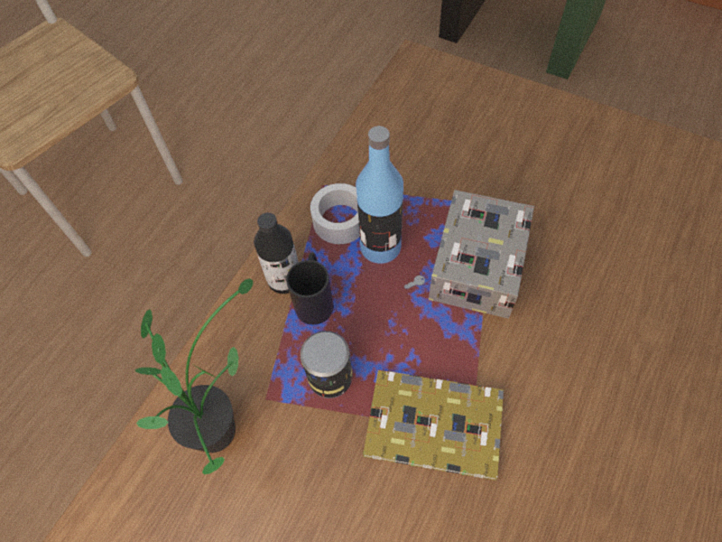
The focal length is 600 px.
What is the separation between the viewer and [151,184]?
2.069 m

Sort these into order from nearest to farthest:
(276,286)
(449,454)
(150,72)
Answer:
(449,454), (276,286), (150,72)

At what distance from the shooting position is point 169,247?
1.937 m

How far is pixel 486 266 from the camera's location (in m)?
0.996

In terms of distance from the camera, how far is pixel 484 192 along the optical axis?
3.868 feet

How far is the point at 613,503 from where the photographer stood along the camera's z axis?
89.0 cm

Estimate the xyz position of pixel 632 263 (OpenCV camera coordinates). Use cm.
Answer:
(49.0, -1.4, 108.9)

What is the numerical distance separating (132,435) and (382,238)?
0.519m

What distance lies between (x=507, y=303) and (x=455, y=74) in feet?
1.976

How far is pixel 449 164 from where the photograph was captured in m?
1.217

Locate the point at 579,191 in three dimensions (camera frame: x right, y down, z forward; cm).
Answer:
(42.6, -15.4, 117.1)

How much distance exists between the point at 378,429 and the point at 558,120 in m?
0.756

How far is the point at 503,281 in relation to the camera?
0.981m

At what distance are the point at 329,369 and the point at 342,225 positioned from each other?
305 millimetres

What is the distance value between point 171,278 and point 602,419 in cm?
136.0

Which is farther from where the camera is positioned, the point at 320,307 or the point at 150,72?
the point at 150,72

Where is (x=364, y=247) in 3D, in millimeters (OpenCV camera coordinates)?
(6, -43, 1084)

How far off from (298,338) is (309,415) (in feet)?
0.450

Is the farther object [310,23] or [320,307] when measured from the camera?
[310,23]

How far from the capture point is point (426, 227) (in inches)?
44.94

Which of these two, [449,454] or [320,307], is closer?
[449,454]

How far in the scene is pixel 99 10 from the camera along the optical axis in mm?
2545

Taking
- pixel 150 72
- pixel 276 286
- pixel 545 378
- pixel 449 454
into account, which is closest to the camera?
pixel 449 454
